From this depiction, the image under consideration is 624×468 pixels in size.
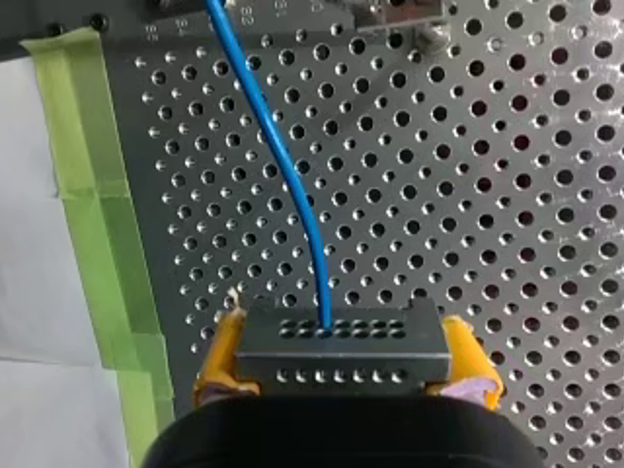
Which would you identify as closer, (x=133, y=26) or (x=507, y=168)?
(x=507, y=168)

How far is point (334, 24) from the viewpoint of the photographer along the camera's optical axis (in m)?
0.317

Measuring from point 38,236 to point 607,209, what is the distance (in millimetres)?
354

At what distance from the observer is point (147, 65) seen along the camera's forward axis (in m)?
0.353

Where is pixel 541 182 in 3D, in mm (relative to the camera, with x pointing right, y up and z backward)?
(120, 27, -305)

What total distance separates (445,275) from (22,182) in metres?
0.281

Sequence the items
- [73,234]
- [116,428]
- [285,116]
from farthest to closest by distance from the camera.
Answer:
[116,428] → [73,234] → [285,116]

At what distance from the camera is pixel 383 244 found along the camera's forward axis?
0.337 meters

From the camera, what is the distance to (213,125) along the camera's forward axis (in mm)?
352

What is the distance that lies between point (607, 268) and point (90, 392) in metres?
0.348

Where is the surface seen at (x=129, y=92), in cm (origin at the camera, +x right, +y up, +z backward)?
(-10.9, 8.5, -36.0)

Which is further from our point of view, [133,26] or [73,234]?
[73,234]

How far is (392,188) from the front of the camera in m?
0.328

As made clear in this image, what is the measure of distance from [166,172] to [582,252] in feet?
0.800

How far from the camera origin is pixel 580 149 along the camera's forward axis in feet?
0.973

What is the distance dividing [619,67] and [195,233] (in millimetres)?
251

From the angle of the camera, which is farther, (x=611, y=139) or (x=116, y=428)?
(x=116, y=428)

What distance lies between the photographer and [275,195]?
1.144 ft

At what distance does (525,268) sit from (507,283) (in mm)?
13

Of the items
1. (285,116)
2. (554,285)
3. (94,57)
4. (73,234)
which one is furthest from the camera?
(73,234)

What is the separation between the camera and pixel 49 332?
16.58 inches

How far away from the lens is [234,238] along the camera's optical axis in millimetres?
363

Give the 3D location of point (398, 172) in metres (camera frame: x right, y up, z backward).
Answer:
(0.048, 0.034, -0.325)
